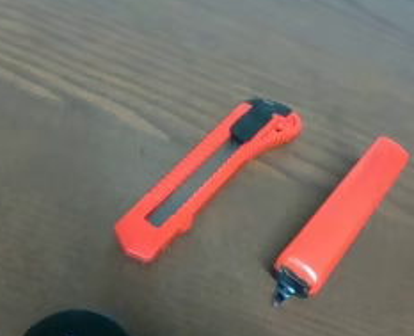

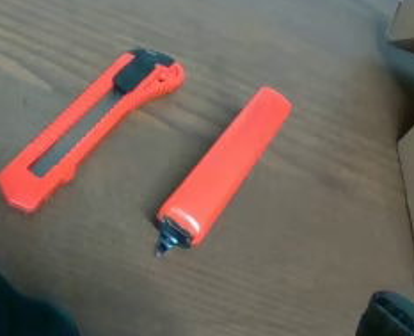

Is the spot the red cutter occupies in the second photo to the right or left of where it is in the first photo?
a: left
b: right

a

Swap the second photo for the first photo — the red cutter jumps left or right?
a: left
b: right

b

